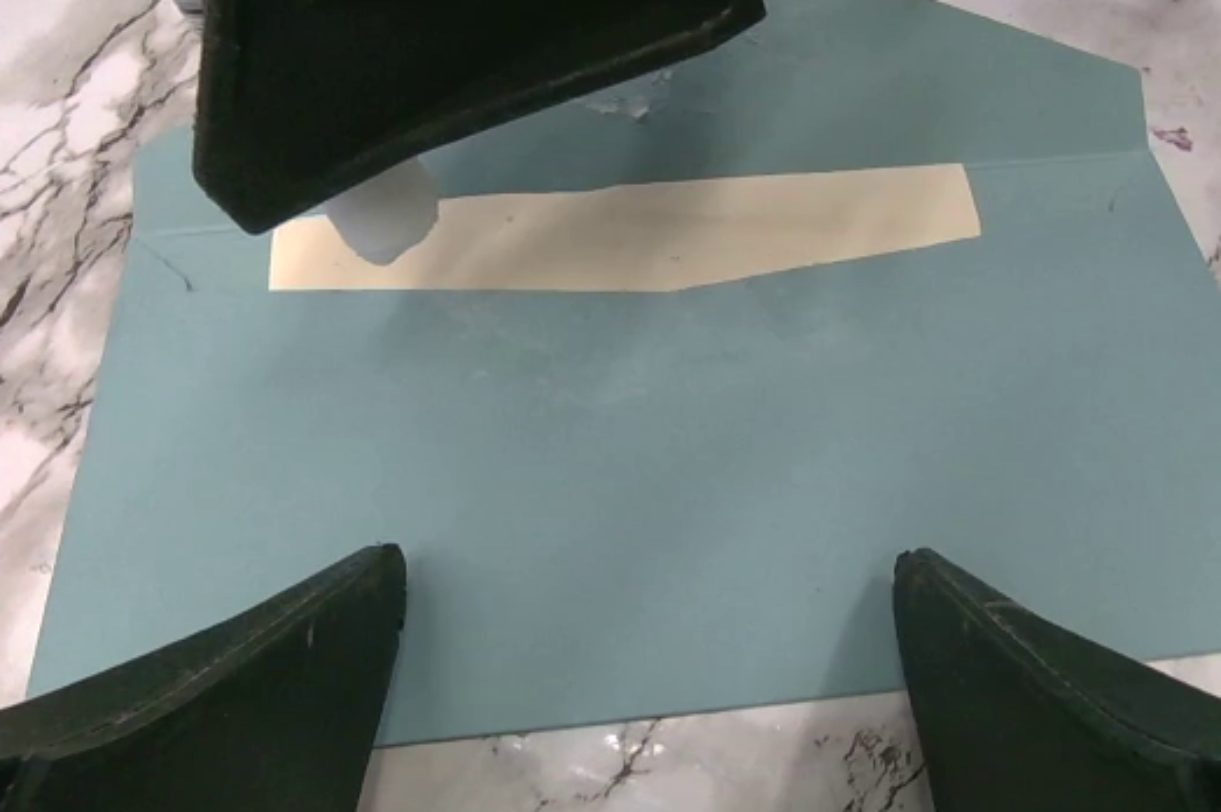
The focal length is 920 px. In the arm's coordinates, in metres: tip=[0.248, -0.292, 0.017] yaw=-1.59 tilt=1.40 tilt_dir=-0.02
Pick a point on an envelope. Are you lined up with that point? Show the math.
Envelope: pixel (650, 491)
Going straight down, the gripper lands at: (648, 582)
Error right in the picture: about 0.000 m
Error up in the picture: about 0.017 m
Picture right, in the arm's axes = (cos(yaw), sin(yaw)) = (cos(-1.59), sin(-1.59)) = (-0.019, -1.000)
Picture up, in the arm's axes = (-sin(yaw), cos(yaw)) = (1.000, -0.019)
Move = error right * picture right + error up * picture up = 0.000 * (-0.019, -1.000) + 0.017 * (1.000, -0.019) = (0.017, 0.000) m
New position = tip + move = (0.248, -0.292) + (0.017, 0.000) = (0.265, -0.292) m
Length of the move = sqrt(0.017^2 + 0.000^2) = 0.017 m
Lined up (within 0.02 m)? 0.017 < 0.02, so yes
